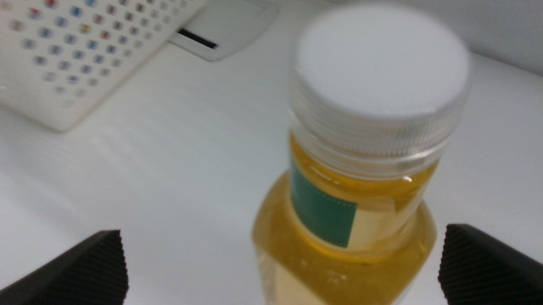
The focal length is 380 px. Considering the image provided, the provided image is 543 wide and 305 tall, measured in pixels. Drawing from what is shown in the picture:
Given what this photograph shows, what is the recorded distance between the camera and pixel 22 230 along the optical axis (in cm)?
28.3

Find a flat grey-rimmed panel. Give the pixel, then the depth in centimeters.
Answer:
(226,24), 41.2 centimeters

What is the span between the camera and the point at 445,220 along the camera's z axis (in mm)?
274

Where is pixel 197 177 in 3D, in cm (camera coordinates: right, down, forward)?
(-5.5, 1.8, 30.6)

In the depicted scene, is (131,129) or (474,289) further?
(131,129)

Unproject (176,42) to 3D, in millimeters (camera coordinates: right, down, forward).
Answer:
(-91, -115, 396)

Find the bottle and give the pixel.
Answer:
[365,161]

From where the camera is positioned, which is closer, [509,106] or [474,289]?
[474,289]

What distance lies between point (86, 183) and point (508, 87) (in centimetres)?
37.9

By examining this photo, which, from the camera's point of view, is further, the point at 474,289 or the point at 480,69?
the point at 480,69

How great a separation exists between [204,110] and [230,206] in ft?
0.334

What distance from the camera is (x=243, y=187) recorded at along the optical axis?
29.9cm

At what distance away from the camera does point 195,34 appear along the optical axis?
0.403m

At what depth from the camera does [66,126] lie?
0.333 m

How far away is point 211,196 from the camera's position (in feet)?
0.968

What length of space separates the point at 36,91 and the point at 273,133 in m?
0.187

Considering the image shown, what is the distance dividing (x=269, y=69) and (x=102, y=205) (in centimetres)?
19.3

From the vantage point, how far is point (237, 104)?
1.143 feet

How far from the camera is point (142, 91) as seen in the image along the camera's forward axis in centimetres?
36.1
